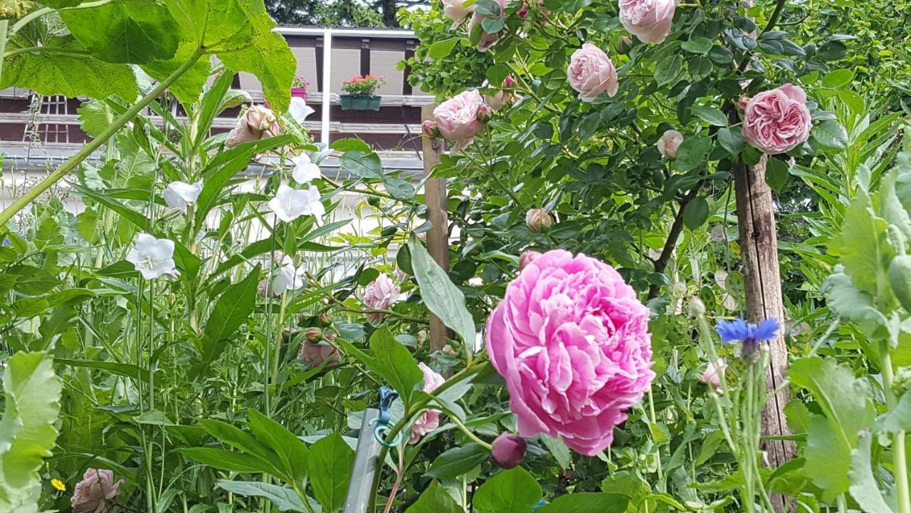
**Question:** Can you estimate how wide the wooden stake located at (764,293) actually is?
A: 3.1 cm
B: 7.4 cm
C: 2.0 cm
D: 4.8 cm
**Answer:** D

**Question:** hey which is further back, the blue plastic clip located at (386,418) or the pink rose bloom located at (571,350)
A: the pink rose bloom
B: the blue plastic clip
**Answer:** B

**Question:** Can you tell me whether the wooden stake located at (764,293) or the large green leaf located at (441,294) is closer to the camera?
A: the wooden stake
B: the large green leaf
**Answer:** B

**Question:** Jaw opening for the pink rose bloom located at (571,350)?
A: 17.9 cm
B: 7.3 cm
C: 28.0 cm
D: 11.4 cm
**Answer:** D

